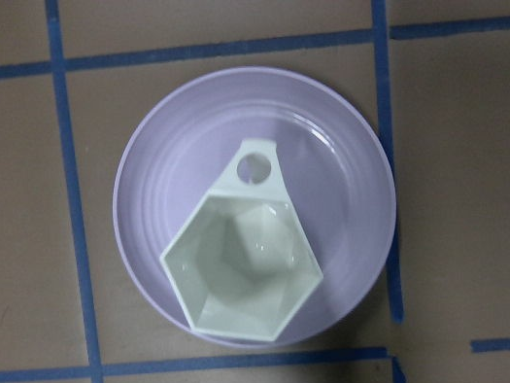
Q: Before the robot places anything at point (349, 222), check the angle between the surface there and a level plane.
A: around 17 degrees
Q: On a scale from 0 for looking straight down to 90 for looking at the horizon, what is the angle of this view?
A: around 6 degrees
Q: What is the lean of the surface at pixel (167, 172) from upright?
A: around 75 degrees
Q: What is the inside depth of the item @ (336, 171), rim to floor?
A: around 0.7 inches
